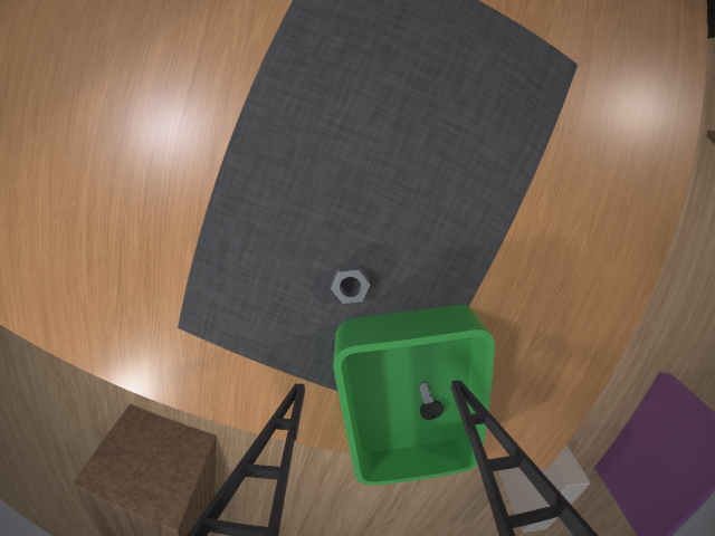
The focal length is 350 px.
the point at (78, 449) or the key at (429, 404) nearer to camera
Answer in JSON. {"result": "key at (429, 404)"}
Estimate the camera's range to the tray at (399, 395). Answer in centimeters. Answer in JSON. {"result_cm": 30.6}
Depth of the point at (341, 130) from the viewer? Answer in centimeters. Answer in JSON. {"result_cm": 23.8}
Depth estimate for the nut at (350, 294), please. Answer in centimeters. Answer in JSON. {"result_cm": 26.9}
Which is nearer in depth, the point at (412, 35) or the point at (612, 193)? Answer in JSON. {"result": "point at (412, 35)"}
